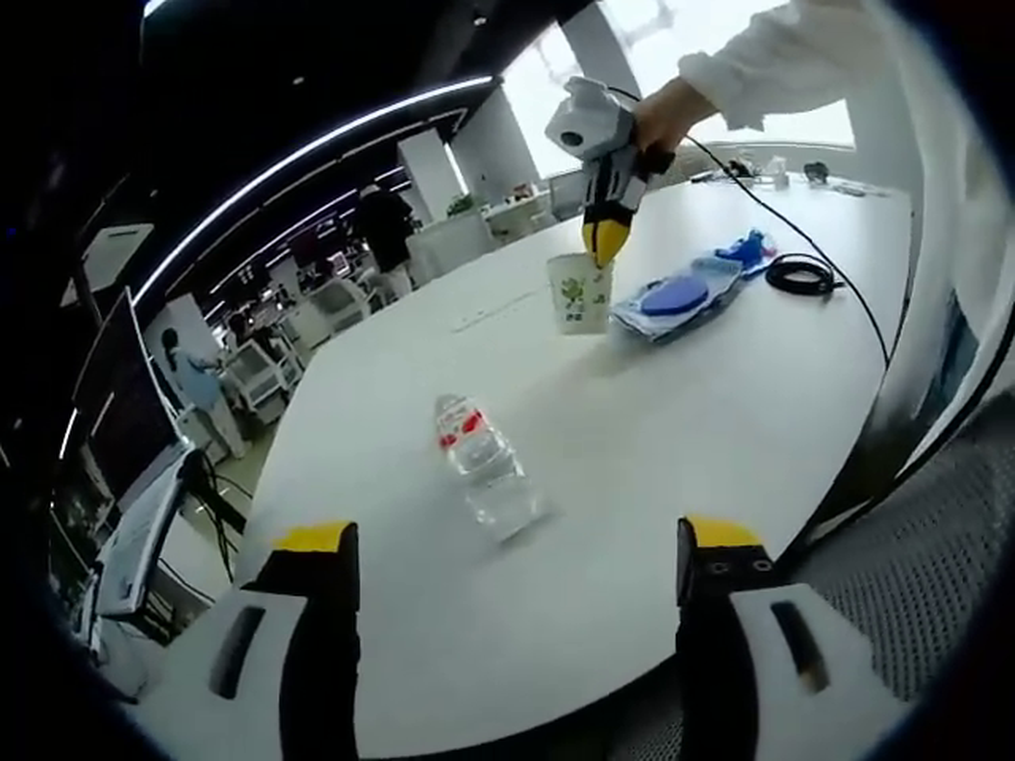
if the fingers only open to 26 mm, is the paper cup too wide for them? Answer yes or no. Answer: Yes
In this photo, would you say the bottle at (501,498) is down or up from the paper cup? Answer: Down
